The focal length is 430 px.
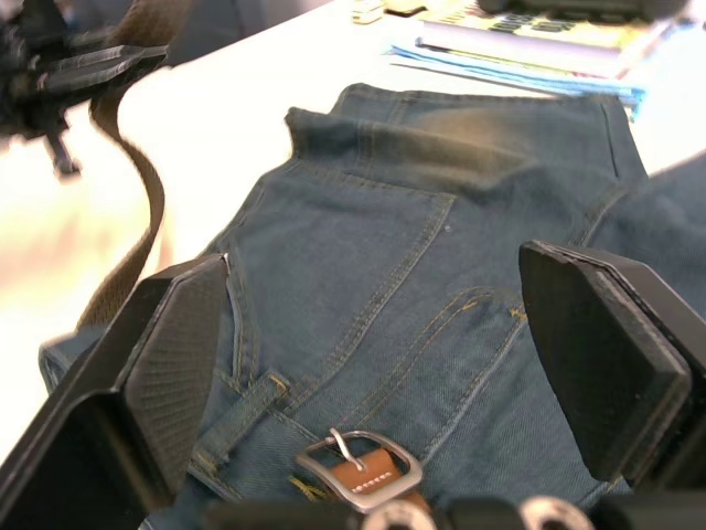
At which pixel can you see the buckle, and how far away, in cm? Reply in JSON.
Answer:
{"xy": [354, 470], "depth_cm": 18.1}

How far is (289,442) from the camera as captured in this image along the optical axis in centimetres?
19.6

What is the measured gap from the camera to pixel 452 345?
227mm

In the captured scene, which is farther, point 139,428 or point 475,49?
point 475,49

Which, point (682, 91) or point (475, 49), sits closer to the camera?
point (682, 91)

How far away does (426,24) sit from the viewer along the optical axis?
509 millimetres

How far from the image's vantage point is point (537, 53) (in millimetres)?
432

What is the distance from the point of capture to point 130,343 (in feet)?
0.21

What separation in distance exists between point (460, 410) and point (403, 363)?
37 millimetres

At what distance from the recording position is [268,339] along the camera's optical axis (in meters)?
0.24

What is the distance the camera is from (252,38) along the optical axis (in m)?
0.65

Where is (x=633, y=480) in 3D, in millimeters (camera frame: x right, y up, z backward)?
(43, -34, -65)

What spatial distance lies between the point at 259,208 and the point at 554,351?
0.906ft

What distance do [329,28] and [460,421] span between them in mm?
597

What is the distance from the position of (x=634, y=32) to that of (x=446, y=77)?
0.18m

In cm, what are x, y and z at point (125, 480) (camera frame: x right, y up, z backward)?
(-3.3, -3.2, -6.3)

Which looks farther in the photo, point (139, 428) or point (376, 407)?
point (376, 407)

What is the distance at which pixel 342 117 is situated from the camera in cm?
38.1
